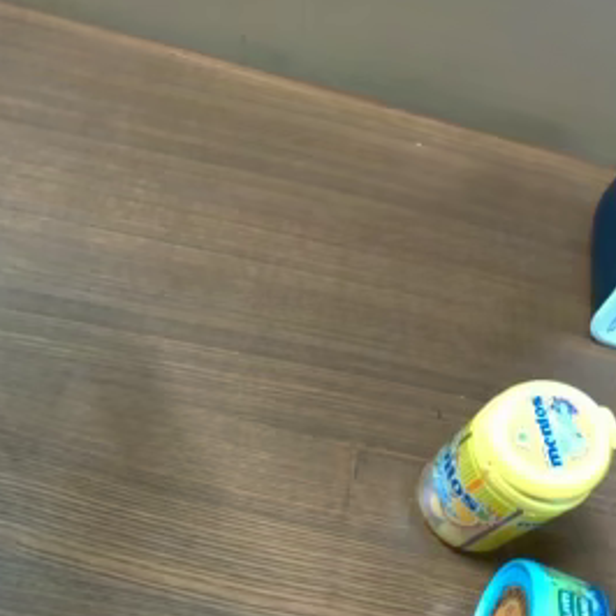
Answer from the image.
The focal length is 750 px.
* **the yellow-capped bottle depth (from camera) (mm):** 322
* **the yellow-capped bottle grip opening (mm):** 55
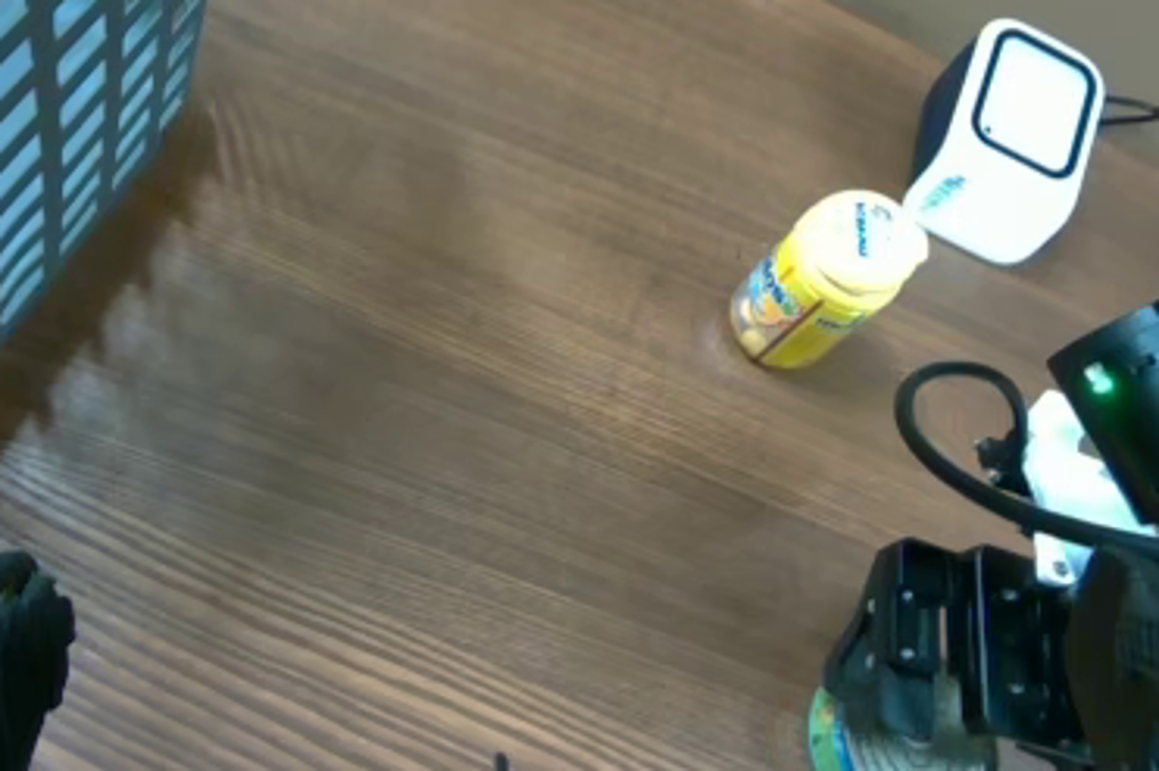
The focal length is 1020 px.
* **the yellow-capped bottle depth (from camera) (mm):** 462
